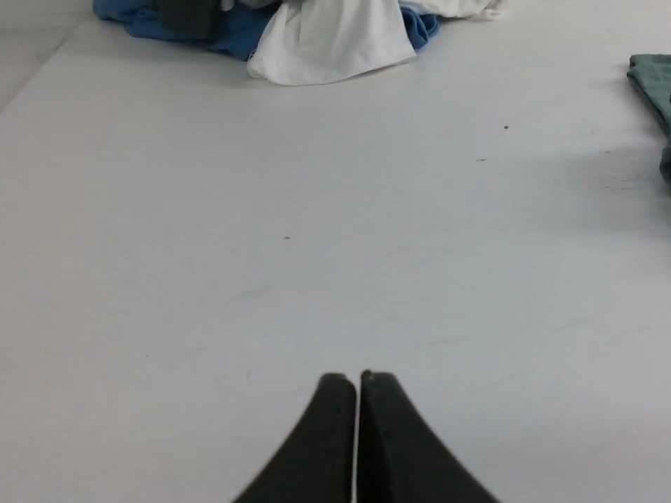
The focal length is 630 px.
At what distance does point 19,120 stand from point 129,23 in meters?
0.20

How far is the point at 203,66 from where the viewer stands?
60.2cm

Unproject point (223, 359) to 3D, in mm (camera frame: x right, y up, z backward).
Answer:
(-54, -52, -307)

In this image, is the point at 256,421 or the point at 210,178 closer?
the point at 256,421

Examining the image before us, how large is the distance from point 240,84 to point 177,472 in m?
0.38

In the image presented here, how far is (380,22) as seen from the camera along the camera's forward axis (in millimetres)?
542

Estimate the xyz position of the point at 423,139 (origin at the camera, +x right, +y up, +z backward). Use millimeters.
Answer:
(63, 81, -453)

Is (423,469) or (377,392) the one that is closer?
(423,469)

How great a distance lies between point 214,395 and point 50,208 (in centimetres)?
21.7

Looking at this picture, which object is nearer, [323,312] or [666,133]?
[323,312]

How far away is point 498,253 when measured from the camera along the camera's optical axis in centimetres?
34.5

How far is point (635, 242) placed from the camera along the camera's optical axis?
340 mm

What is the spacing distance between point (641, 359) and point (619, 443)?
4.8 centimetres

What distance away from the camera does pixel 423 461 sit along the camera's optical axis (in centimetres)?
8.3

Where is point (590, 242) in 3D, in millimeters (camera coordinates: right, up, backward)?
(140, 5, -344)

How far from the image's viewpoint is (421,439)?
0.09 meters

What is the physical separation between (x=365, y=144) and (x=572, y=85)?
0.572 ft

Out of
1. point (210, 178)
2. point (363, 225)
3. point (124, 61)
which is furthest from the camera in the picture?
point (124, 61)

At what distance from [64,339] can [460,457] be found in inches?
8.19

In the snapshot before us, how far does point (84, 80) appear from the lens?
60.1cm

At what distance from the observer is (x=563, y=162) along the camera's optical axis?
1.342 feet

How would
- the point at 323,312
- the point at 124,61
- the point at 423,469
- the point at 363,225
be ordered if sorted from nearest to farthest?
1. the point at 423,469
2. the point at 323,312
3. the point at 363,225
4. the point at 124,61

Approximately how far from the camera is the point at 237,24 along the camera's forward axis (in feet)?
1.95
